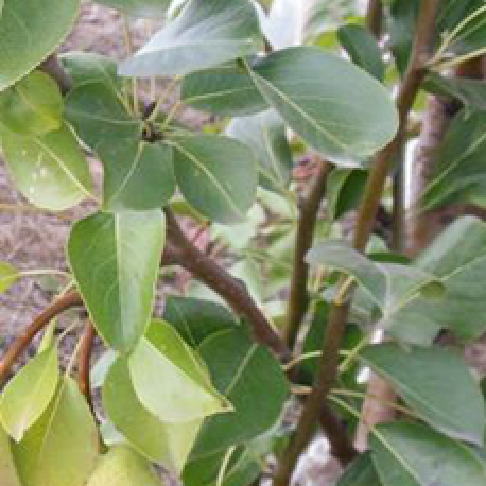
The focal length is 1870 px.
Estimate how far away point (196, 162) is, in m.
0.72
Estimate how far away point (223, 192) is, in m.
0.71
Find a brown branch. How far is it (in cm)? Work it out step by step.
Location: (302, 253)
Edges: (289, 346), (321, 162)
Size in the image = sqrt((321 - 289)^2 + (346 - 162)^2) = 187 px
Real size ≈ 8.4 cm
Depth = focal length * real size / size in the image = 1870 * 8.4 / 187 = 84.0 cm
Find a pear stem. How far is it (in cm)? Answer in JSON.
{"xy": [24, 344], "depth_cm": 75.3}
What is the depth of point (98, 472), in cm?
78.5
